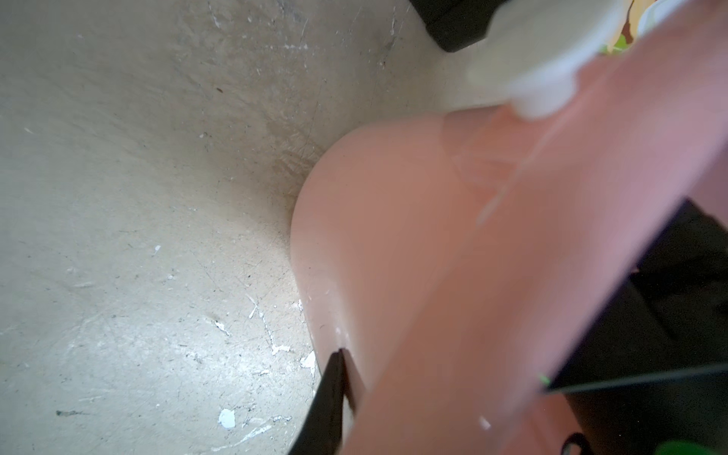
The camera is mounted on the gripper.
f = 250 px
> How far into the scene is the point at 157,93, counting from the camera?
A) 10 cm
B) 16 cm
B) 16 cm
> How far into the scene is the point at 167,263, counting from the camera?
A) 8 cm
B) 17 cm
B) 17 cm
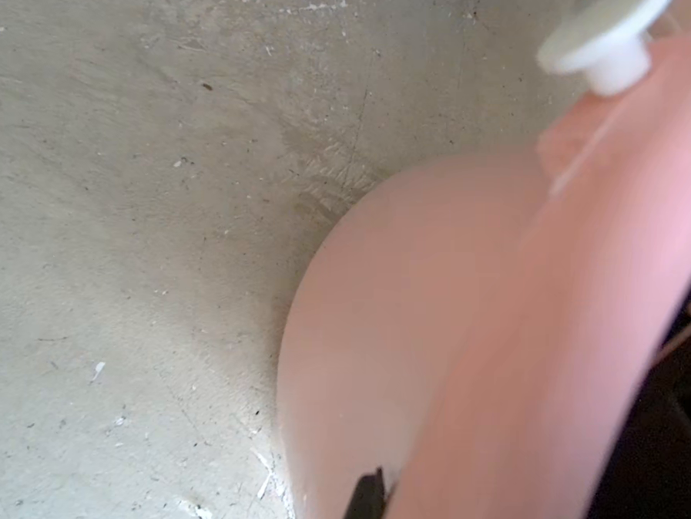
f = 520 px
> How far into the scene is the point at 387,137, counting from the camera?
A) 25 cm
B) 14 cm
A) 25 cm
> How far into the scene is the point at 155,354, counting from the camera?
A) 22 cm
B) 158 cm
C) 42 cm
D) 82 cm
A) 22 cm
